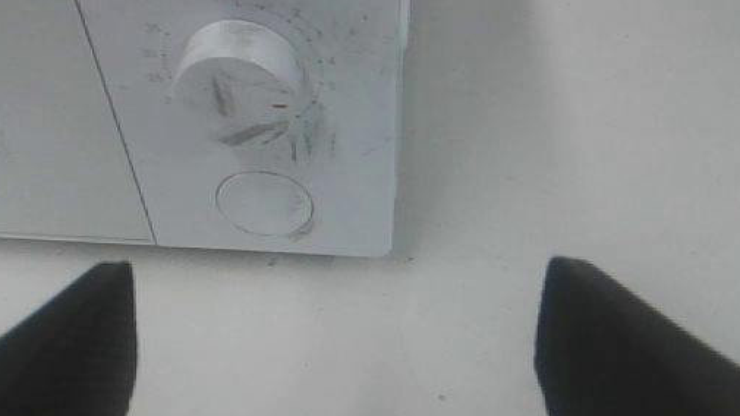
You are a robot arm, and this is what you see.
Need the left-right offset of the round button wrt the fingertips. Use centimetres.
2.2 centimeters to the left
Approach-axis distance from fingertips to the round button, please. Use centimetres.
About 13.8 centimeters
